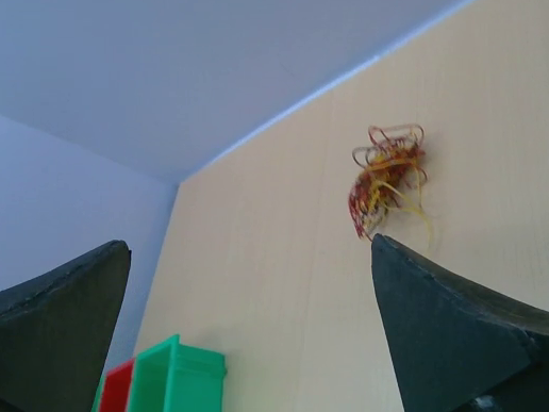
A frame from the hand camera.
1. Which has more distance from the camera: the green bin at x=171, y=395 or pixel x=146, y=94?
Pixel x=146, y=94
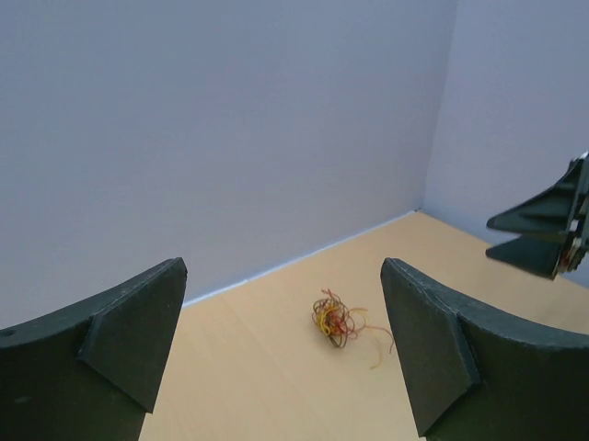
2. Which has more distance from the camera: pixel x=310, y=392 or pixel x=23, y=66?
Pixel x=310, y=392
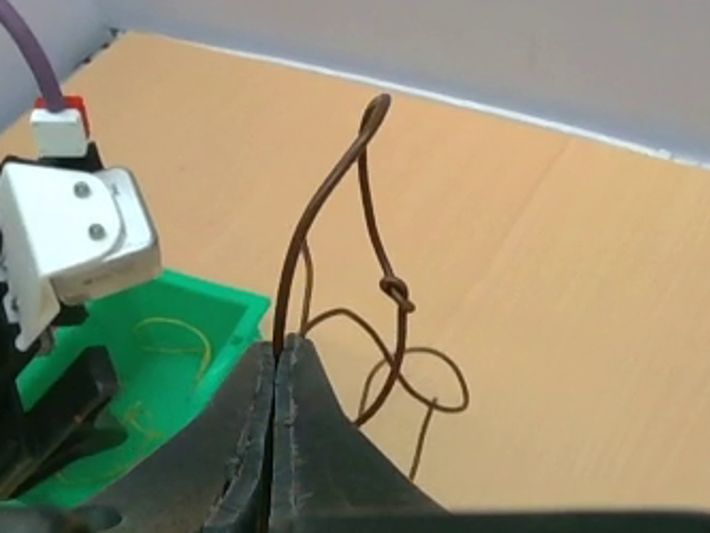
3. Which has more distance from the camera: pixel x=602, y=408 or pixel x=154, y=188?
Pixel x=154, y=188
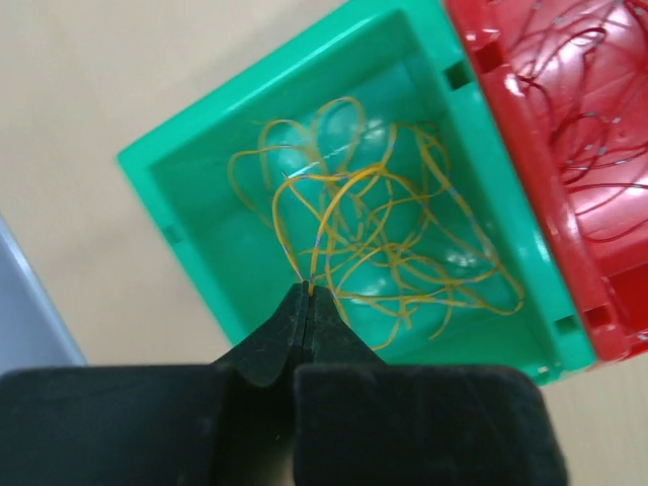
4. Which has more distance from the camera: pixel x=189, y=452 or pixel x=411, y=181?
Pixel x=411, y=181
